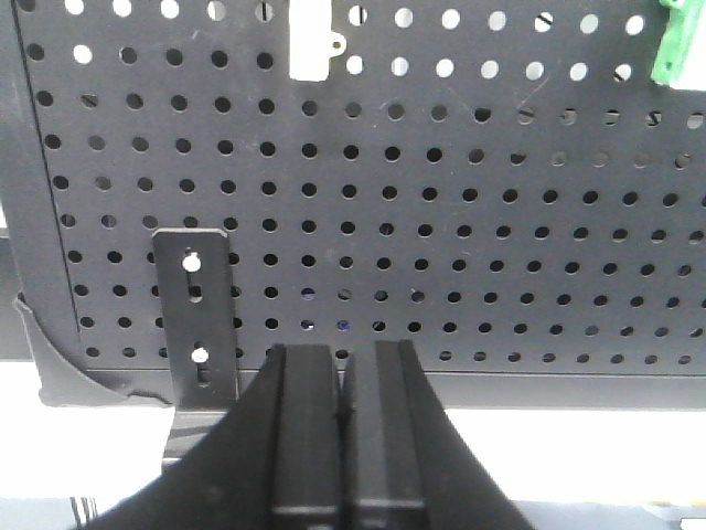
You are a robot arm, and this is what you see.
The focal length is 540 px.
Depth reading at point [364, 177] (centimetres)? 21 centimetres
From this vantage point, how far off is point [24, 301] (centimetres)? 24 centimetres
Estimate the true distance between point [277, 423] and point [71, 382]. I need it in centimetres. 20 centimetres
